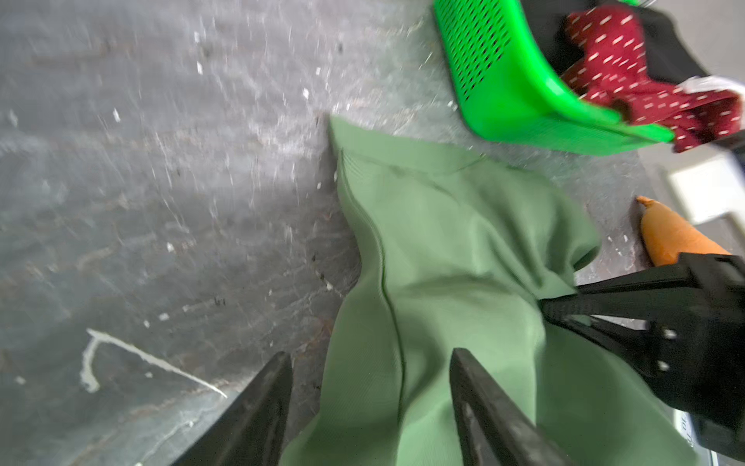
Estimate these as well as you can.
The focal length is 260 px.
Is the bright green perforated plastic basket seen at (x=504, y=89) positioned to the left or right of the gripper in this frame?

right

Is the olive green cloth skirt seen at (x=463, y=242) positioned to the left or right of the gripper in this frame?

right

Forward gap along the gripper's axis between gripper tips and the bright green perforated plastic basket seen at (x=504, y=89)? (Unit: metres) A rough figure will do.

0.19

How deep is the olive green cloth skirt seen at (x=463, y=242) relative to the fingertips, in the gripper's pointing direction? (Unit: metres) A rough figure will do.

0.11

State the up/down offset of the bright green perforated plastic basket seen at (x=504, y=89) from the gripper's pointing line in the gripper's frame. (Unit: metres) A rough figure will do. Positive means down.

-0.08

